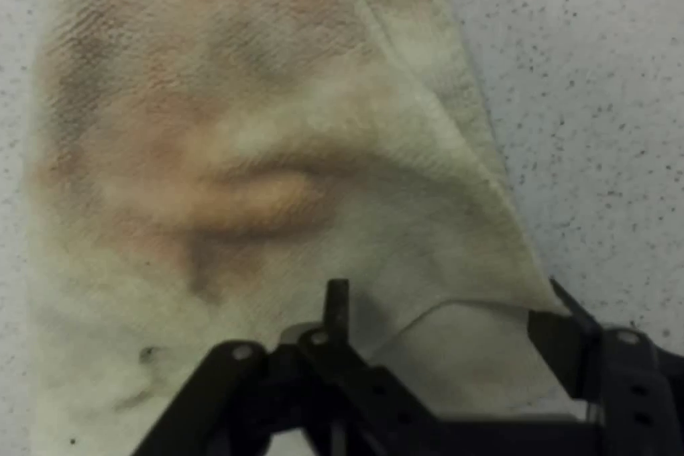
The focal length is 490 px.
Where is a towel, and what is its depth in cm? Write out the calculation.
Position in the image: (265, 159)
Endpoints: (29, 242), (520, 229)
Size in the image = √((520 - 29)² + (242 - 229)²) = 491 px
Actual size ≈ 17.9 cm
Depth = focal length × actual size / size in the image = 490 × 17.9 / 491 = 17.9 cm
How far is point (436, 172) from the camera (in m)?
0.163
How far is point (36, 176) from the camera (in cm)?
17.9
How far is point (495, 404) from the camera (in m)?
0.193
